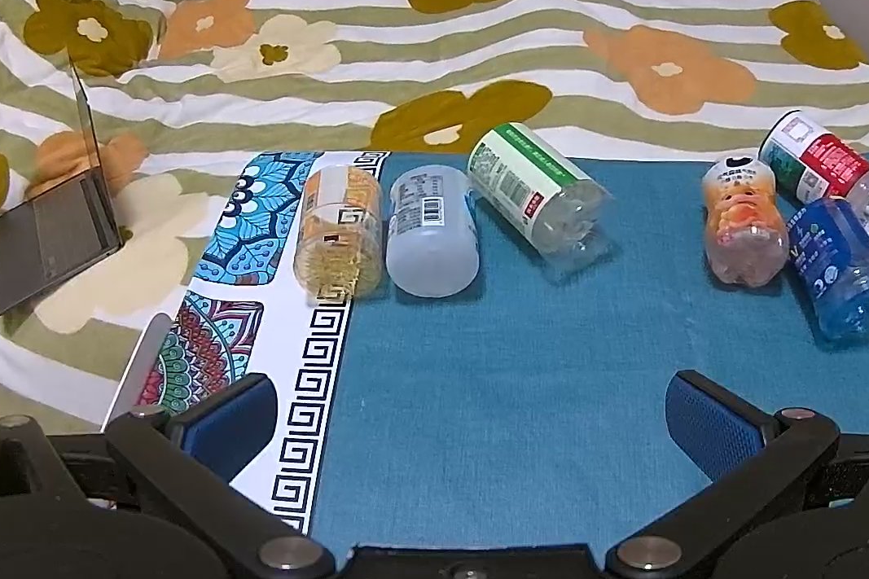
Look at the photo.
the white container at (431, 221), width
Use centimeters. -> roughly 5.5 cm
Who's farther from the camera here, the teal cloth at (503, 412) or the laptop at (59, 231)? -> the laptop
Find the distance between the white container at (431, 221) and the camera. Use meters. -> roughly 0.374 m
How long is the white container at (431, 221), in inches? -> roughly 3.5 in
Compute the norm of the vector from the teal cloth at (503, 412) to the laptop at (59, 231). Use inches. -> roughly 29.0 in
